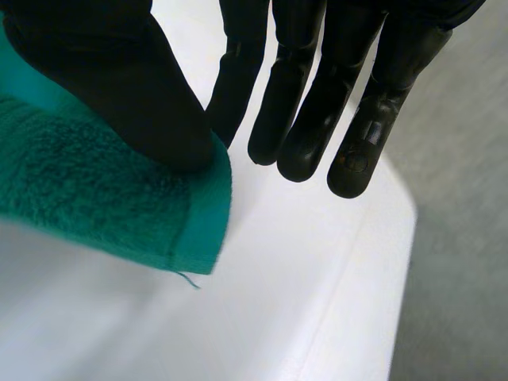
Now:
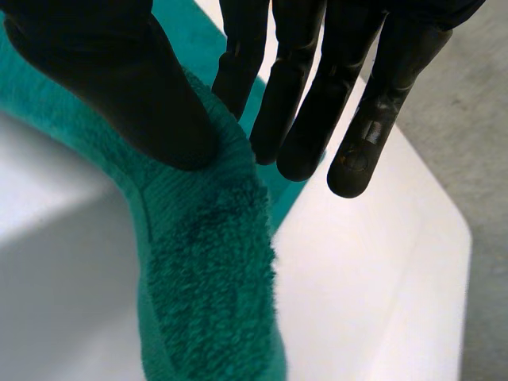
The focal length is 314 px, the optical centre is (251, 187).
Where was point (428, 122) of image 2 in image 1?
hidden
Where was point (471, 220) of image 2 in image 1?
[417, 198]
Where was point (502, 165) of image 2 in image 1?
[447, 146]
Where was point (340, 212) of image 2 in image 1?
[284, 198]
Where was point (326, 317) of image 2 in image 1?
[261, 311]
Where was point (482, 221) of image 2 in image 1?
[427, 200]
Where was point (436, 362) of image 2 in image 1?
[372, 341]
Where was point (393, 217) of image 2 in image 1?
[340, 200]
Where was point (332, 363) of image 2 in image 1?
[265, 356]
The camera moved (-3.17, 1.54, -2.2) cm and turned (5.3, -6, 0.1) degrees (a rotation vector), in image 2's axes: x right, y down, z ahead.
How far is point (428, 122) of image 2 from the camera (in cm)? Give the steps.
In image 1: hidden, so can't triangulate
Depth by eye ≈ 60.5 cm
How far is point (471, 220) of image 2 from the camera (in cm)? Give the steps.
In image 1: (417, 198)
Lens distortion: small
With the camera's turn undone = (417, 198) rotated by (-5.3, 6, -0.1) degrees = (463, 229)
Parallax in y = 229 − 220 = 9 px, too small to triangulate
Depth by eye ≈ 63.1 cm
